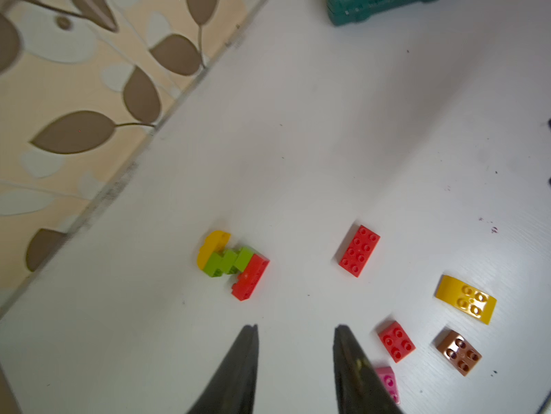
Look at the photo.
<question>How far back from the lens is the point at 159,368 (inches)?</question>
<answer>15.0 inches</answer>
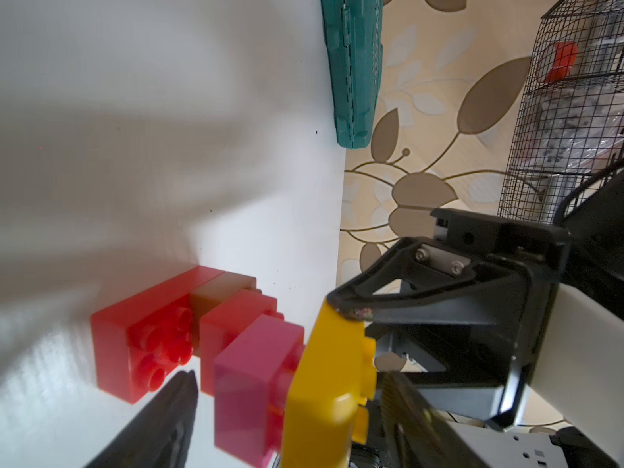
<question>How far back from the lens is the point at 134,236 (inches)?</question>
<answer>4.2 inches</answer>
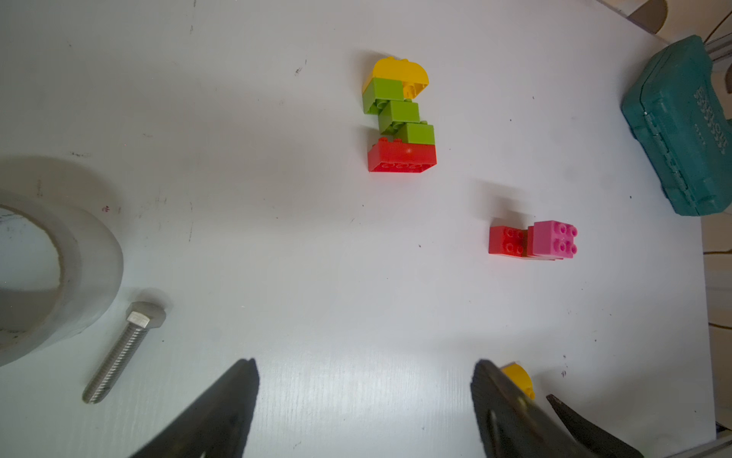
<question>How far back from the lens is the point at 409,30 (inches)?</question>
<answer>11.9 inches</answer>
